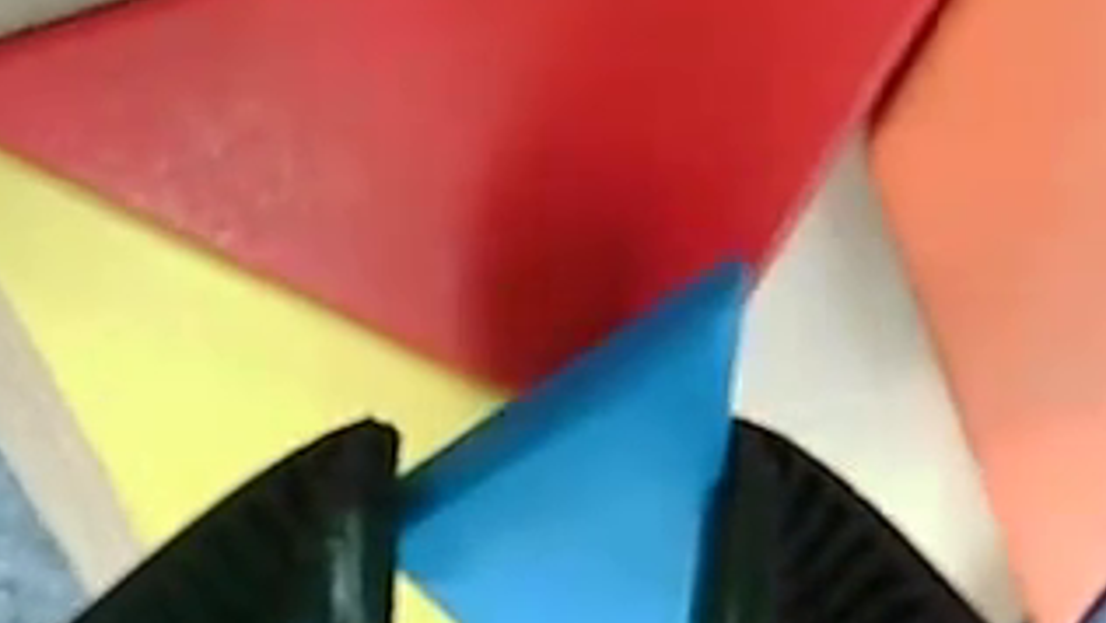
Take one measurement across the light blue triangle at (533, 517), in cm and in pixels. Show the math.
Real size: about 2.2 cm
Edges: (402, 498), (707, 542)
Size in the image = sqrt((707 - 402)^2 + (542 - 498)^2) = 308 px
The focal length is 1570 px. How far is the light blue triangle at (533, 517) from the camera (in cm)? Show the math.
Depth = focal length * real size / size in the image = 1570 * 2.2 / 308 = 11.2 cm
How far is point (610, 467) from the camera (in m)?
0.110
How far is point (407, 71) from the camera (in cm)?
11.8
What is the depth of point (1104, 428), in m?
0.124
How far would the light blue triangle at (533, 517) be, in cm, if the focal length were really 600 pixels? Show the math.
Depth = focal length * real size / size in the image = 600 * 2.2 / 308 = 4.3 cm
